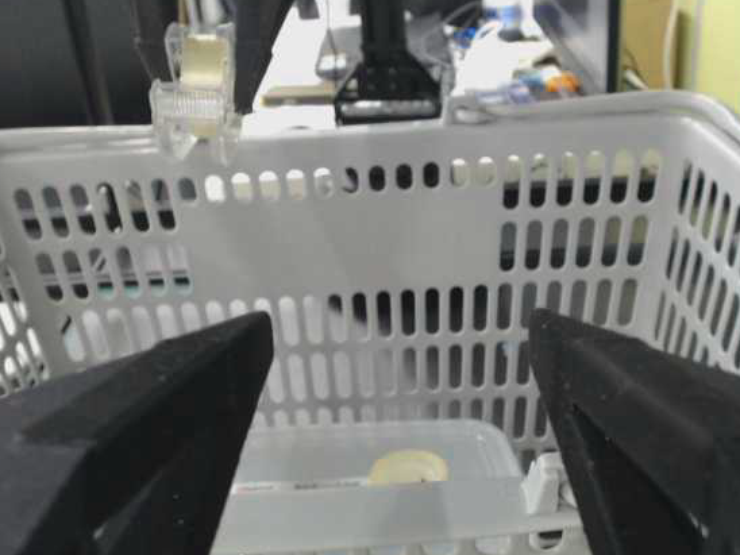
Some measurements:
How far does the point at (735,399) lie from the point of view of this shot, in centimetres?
The point at (735,399) sits about 9.8 cm away.
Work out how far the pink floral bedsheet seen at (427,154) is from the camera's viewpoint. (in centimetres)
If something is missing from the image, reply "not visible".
not visible
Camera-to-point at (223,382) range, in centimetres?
I'd say 12.6 cm.
